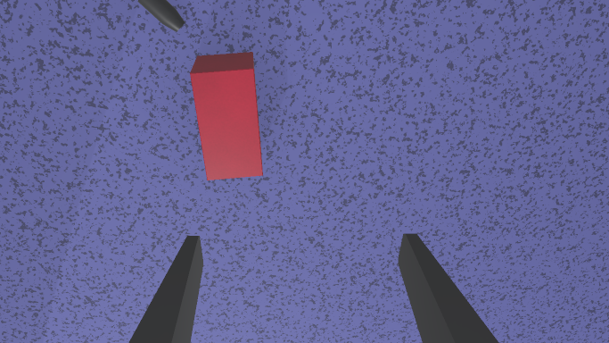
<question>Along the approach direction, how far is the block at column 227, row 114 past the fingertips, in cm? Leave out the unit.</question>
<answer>5.4</answer>
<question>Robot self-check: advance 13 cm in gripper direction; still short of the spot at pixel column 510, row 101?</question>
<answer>no</answer>
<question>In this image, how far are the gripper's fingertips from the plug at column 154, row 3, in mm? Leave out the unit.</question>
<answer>125</answer>
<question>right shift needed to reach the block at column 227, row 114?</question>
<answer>no</answer>
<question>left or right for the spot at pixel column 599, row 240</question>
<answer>right</answer>
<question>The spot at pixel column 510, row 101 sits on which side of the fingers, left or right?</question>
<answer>right</answer>
